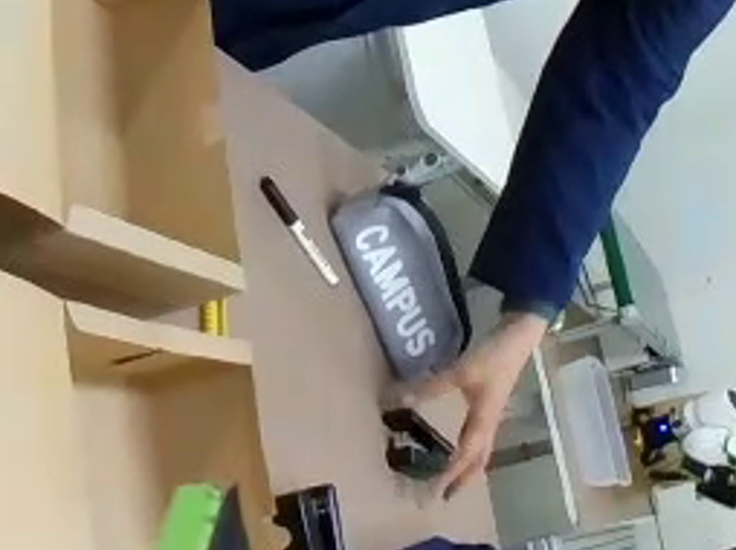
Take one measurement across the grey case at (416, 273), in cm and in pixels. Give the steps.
Physical size ≈ 10.6 cm
Endpoints: (363, 298), (453, 257)
Apparent size = √((453 - 363)² + (298 - 257)²) = 99 px
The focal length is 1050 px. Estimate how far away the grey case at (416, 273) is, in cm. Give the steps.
Depth = focal length · physical size / apparent size = 1050 · 10.6 / 99 = 112.4 cm
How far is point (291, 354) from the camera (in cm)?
87.6
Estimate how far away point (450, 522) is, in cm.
111.6
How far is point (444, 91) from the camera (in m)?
1.70
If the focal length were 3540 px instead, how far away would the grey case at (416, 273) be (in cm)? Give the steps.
Depth = focal length · physical size / apparent size = 3540 · 10.6 / 99 = 379.0 cm
